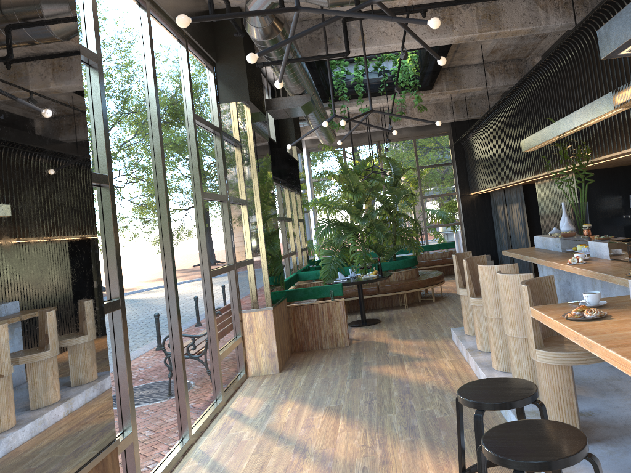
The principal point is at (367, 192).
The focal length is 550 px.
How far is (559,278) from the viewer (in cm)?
630

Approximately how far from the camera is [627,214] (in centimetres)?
838

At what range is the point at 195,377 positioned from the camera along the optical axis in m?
4.90

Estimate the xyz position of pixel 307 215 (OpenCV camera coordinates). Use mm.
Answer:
(-1219, 466, 11032)

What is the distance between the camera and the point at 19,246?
6.65ft

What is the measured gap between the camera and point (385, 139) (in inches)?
582

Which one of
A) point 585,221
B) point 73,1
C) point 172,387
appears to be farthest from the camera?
point 585,221

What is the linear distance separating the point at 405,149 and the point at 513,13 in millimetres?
7635

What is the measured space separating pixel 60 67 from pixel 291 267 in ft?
27.1

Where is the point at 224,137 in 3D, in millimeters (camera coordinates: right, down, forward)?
(-1726, -672, 6597)

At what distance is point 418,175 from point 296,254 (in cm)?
533

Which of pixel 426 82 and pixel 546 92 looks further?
pixel 426 82

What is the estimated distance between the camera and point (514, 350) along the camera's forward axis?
13.9 ft

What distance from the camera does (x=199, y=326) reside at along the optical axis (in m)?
5.19

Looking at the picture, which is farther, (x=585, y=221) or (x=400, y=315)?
(x=400, y=315)

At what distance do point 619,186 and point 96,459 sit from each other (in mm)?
7967

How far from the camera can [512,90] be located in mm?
8872

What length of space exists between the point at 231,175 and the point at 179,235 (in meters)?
1.75

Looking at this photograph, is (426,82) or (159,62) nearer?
(159,62)

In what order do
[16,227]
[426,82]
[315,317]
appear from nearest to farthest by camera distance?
[16,227] → [315,317] → [426,82]

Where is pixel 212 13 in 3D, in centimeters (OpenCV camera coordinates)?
(-125, -143, 438)

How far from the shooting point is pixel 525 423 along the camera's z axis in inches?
93.0

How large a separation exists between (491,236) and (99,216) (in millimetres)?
12080
